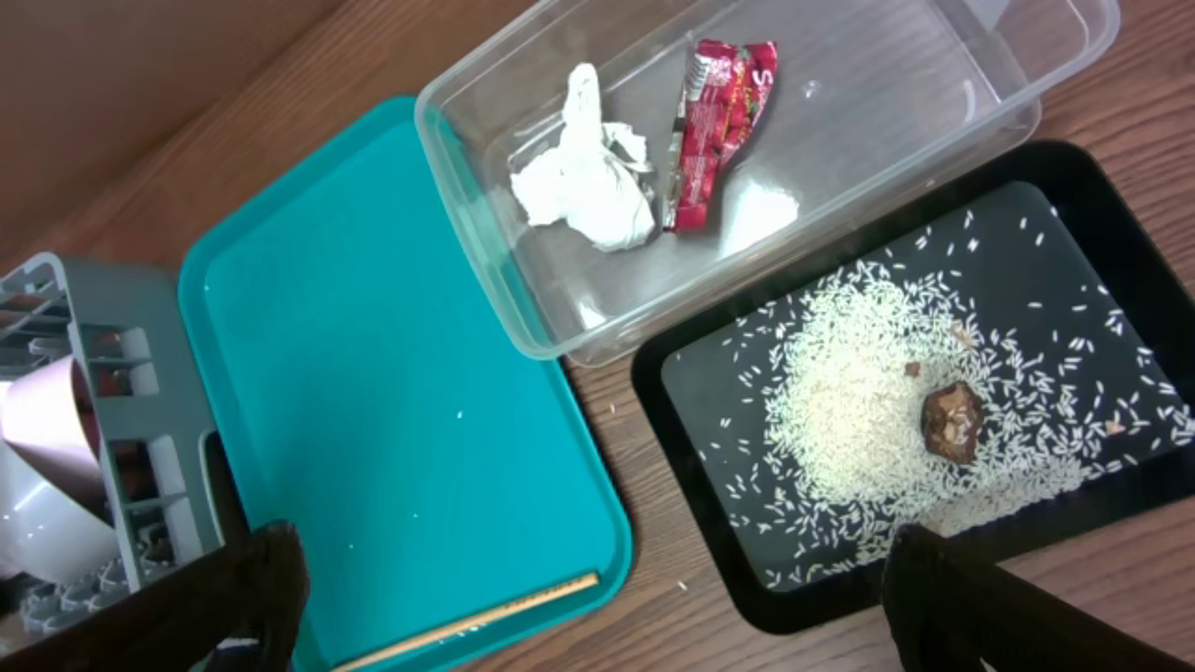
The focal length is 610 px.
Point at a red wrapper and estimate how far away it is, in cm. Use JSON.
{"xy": [732, 71], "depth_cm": 37.9}
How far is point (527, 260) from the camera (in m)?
0.437
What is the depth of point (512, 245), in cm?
43.8
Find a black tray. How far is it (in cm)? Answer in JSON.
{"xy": [1059, 174], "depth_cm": 33.1}
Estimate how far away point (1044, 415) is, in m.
0.332
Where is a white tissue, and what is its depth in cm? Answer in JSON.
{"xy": [574, 185], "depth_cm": 39.4}
